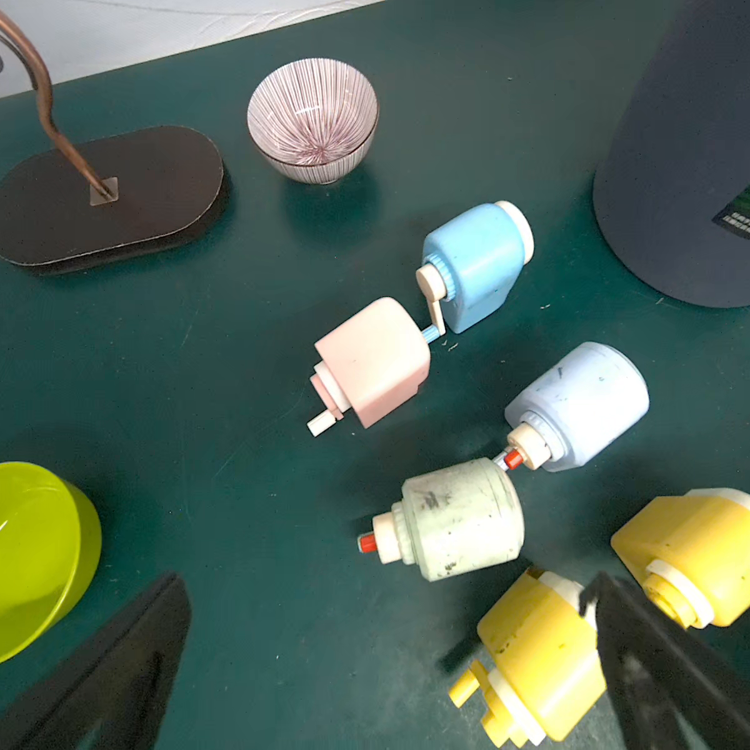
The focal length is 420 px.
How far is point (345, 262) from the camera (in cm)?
37.7
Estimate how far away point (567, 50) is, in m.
0.448
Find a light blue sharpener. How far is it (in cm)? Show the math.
Position in the image: (480, 251)
Endpoints: (425, 295), (530, 230)
Apparent size = √((530 - 425)² + (295 - 230)²) = 123 px
Real size ≈ 8.4 cm
Depth = focal length × real size / apparent size = 420 × 8.4 / 123 = 28.7 cm
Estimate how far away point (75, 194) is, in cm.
38.3
